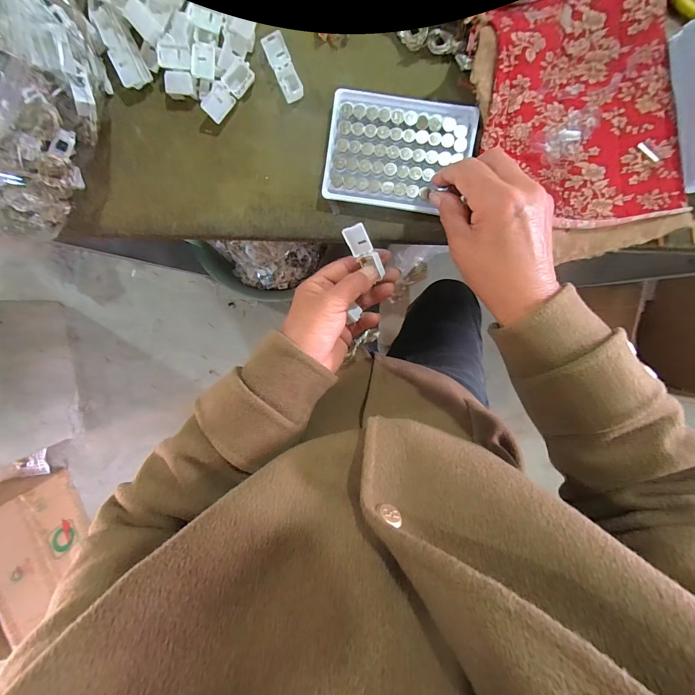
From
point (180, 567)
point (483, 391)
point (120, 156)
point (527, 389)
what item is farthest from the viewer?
point (483, 391)

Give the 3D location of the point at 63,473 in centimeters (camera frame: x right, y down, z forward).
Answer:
(-92.0, 40.8, 103.4)

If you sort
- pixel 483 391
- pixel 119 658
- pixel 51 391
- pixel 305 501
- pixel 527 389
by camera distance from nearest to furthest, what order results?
pixel 119 658, pixel 305 501, pixel 527 389, pixel 483 391, pixel 51 391

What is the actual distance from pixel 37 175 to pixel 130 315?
0.91m

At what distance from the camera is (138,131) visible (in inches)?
11.91

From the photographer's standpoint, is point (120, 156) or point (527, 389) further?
point (120, 156)

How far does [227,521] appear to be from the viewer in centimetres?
18.8

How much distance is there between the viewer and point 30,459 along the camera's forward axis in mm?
1019

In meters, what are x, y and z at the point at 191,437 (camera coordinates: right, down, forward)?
(-0.128, 0.074, 0.261)

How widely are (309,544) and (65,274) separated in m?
1.17

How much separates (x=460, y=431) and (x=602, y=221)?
22.8cm

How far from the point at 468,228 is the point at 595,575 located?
0.22 meters

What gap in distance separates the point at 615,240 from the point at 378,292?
21.8cm

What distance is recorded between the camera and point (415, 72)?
289mm

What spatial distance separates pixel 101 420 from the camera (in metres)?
1.09

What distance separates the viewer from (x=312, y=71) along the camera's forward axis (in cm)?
29.1

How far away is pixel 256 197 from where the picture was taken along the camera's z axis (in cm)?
30.8

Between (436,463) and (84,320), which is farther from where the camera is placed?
(84,320)

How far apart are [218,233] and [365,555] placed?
11.68 inches

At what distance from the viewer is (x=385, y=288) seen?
301 millimetres

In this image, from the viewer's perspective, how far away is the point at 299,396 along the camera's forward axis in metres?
0.27

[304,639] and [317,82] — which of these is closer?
[304,639]

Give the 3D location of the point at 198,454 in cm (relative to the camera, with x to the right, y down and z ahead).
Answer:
(-11.9, 8.5, 25.4)
